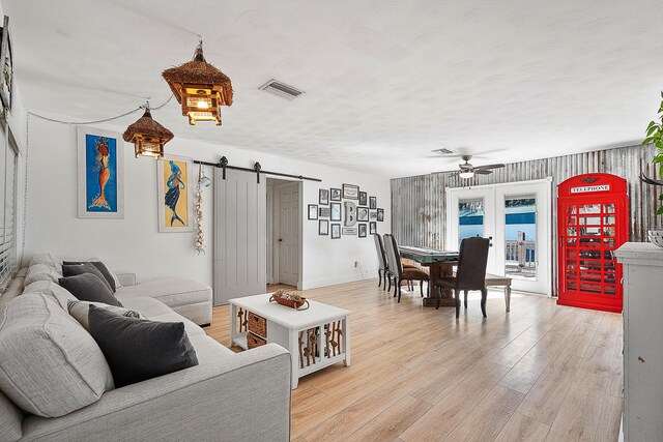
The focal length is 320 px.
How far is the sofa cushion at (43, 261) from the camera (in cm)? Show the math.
Endpoints: (29, 263), (62, 269)
Real size ≈ 30.7 cm
Apparent size = √((62 - 29)² + (269 - 263)²) = 34 px
Distance from the camera = focal length × real size / apparent size = 320 × 30.7 / 34 = 288.9 cm
